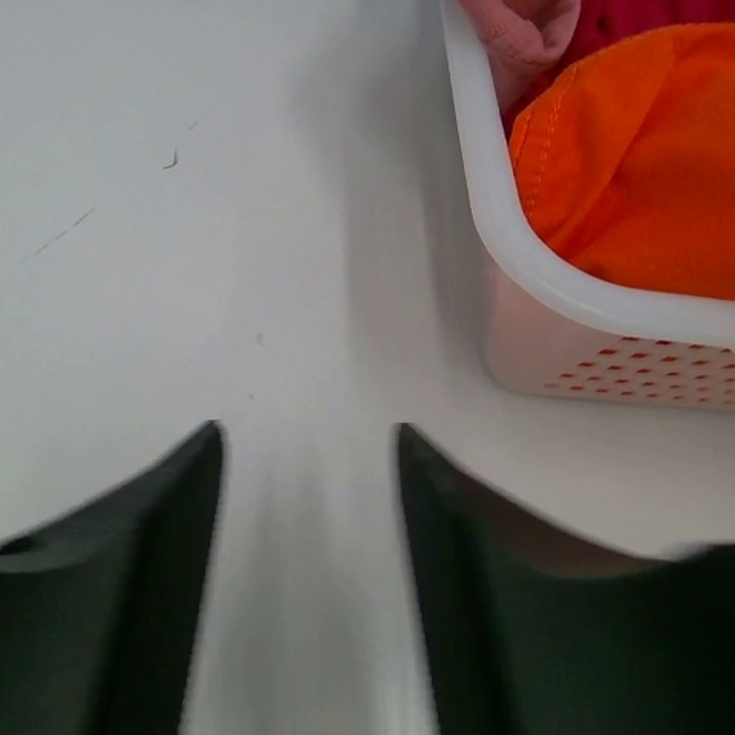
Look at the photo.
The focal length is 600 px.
The sideways correction needed to align the end effector with the cloth located at column 663, row 184 is 9 centimetres right.
In the pointing direction, the distance still to close between the jaws and the cloth located at column 663, row 184 is 5 centimetres.
